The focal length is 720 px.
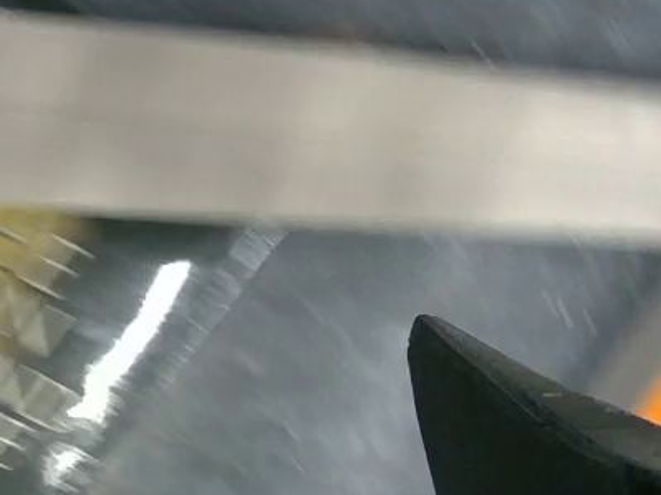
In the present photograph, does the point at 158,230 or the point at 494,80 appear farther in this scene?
the point at 494,80

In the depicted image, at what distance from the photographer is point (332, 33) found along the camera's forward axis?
0.217 meters

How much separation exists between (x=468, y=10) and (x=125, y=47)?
0.109m

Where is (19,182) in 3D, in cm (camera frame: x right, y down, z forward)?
(-8.2, -1.7, 17.9)

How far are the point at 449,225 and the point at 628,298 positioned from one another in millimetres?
100

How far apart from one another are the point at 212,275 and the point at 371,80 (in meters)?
0.077

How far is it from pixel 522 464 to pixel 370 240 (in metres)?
0.144

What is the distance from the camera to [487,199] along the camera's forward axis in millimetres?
235

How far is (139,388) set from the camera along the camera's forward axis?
225mm

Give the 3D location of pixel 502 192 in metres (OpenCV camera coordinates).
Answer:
(0.053, -0.017, 0.237)

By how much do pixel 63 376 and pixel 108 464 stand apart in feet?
0.118

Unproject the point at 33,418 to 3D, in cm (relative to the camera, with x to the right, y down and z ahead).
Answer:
(-9.4, 5.4, 21.4)

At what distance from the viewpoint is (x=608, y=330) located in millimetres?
292

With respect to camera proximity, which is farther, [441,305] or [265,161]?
[441,305]

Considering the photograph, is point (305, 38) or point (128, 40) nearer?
point (128, 40)

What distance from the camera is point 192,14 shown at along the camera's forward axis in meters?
0.200

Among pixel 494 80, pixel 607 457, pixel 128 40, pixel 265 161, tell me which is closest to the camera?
pixel 607 457

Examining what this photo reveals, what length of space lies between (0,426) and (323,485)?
4.60 inches

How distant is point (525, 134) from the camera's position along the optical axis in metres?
0.239

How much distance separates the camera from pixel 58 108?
0.591 feet

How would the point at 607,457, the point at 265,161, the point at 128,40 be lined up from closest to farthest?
the point at 607,457, the point at 128,40, the point at 265,161

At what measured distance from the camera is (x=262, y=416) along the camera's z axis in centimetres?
24.5

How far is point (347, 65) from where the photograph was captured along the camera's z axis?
0.717 feet
